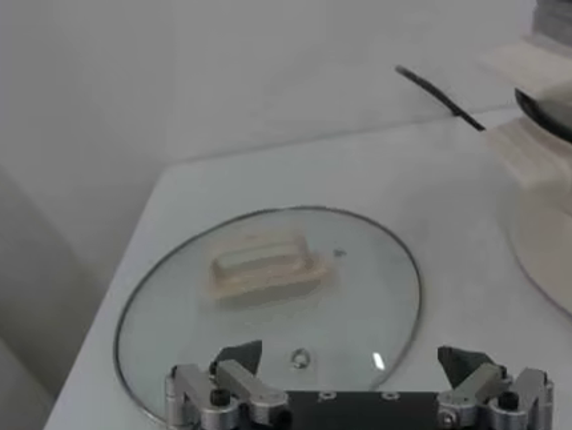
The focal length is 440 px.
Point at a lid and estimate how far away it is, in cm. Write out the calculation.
Location: (270, 300)
Opposite edges: (114, 331), (419, 283)
Size in the image = sqrt((419 - 114)^2 + (331 - 283)^2) = 309 px
Actual size: about 28.0 cm
Distance = focal length * actual size / size in the image = 440 * 28.0 / 309 = 39.9 cm
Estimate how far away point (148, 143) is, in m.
0.632
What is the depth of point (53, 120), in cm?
59.5
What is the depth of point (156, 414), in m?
0.325
